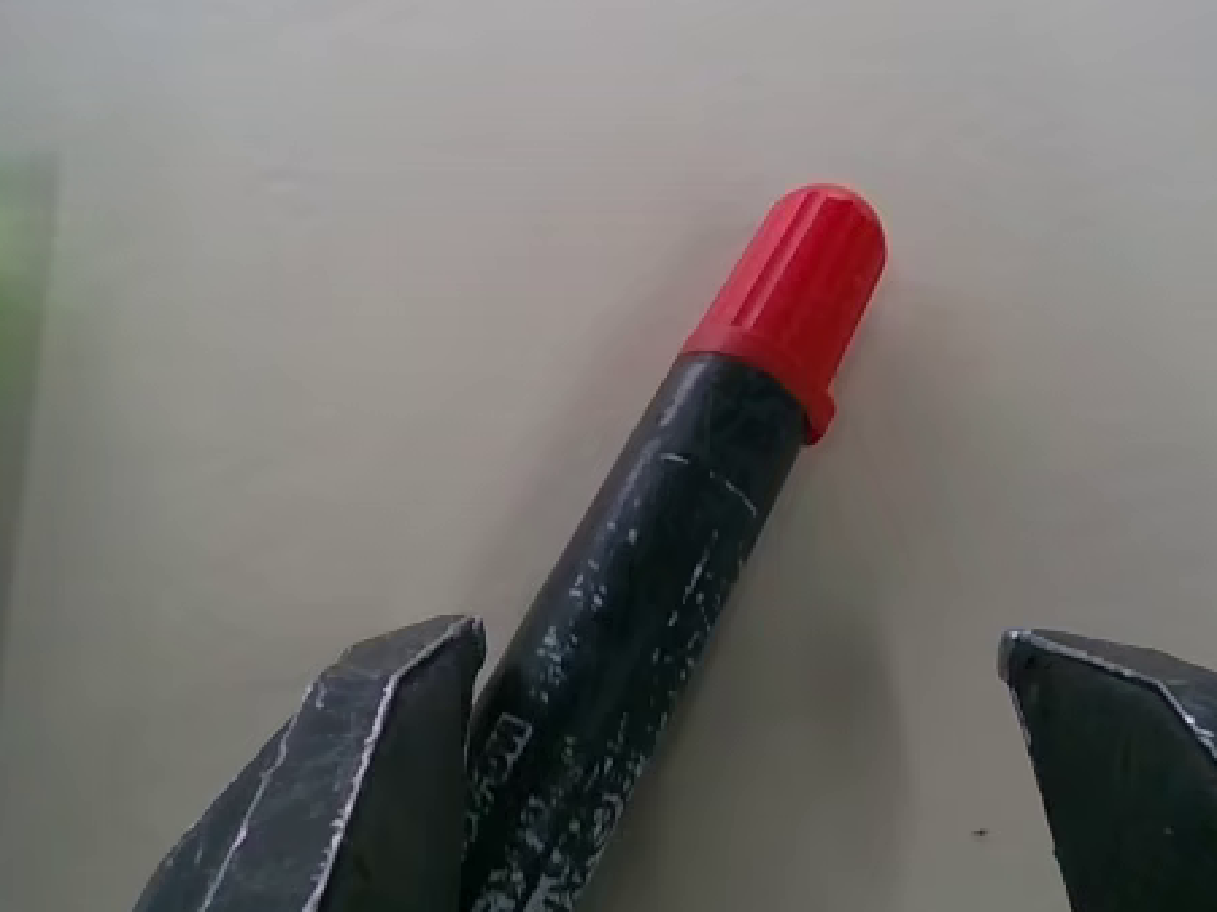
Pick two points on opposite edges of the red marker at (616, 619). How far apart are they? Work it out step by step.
Physical size ≈ 1.7 cm
Endpoints: (545, 582), (696, 660)
Size in pixels = sqrt((696 - 545)^2 + (660 - 582)^2) = 170 px
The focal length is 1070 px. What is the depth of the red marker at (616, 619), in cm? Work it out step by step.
Distance from the camera = focal length * physical size / size in pixels = 1070 * 1.7 / 170 = 10.7 cm
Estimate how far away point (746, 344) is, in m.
0.12
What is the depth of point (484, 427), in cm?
12.9
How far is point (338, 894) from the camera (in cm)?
6.2
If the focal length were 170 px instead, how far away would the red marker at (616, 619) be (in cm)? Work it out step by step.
Distance from the camera = focal length * physical size / size in pixels = 170 * 1.7 / 170 = 1.7 cm
